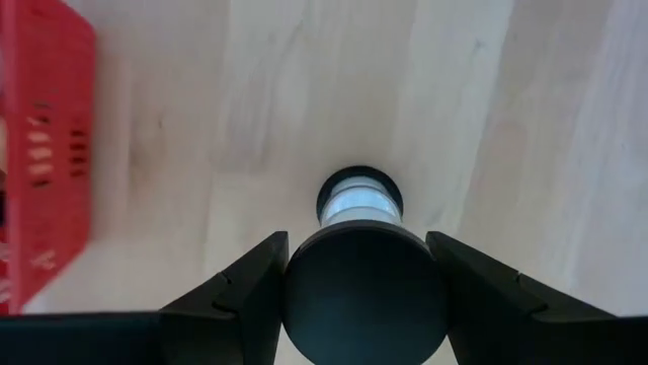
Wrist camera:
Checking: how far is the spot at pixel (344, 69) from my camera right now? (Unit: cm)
~16.8 cm
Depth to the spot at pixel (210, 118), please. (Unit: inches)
~6.9 in
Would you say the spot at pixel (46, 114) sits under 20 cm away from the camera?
Yes
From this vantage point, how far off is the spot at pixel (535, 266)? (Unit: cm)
~18.9 cm
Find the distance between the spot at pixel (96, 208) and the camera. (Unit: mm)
~188 mm
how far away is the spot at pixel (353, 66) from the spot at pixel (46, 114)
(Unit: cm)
~14.0 cm
